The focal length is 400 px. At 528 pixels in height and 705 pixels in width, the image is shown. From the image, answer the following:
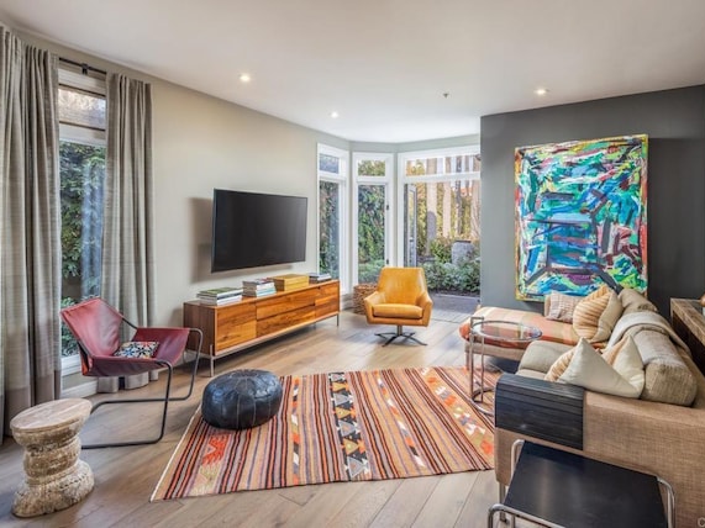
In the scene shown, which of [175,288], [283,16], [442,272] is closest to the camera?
[283,16]

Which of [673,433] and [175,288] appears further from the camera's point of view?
[175,288]

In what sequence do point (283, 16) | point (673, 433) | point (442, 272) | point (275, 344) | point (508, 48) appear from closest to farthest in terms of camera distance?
point (673, 433) < point (283, 16) < point (508, 48) < point (275, 344) < point (442, 272)

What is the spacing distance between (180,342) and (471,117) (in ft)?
13.8

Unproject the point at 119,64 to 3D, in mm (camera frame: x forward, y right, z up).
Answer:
(3389, -1992, 1701)

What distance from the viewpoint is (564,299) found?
418cm

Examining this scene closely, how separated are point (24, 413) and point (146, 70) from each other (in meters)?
2.90

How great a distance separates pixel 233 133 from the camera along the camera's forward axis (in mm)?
4524

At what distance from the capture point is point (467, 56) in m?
3.22

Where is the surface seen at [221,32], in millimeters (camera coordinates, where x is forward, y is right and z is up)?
(2826, -928, 1639)

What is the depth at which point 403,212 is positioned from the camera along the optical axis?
673 cm

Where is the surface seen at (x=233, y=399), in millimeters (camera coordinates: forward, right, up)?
(2695, -802, -912)

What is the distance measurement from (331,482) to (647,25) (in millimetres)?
3562

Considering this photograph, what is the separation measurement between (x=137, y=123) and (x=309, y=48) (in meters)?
1.62

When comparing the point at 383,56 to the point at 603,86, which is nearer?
the point at 383,56

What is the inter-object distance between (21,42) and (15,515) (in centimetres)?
286

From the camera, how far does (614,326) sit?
131 inches

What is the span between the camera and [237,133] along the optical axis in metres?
4.57

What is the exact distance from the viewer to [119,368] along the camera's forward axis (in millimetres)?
2633

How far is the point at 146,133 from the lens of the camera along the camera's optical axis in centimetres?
351

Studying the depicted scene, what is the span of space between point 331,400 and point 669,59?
12.8 feet

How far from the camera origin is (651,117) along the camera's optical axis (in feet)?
13.6
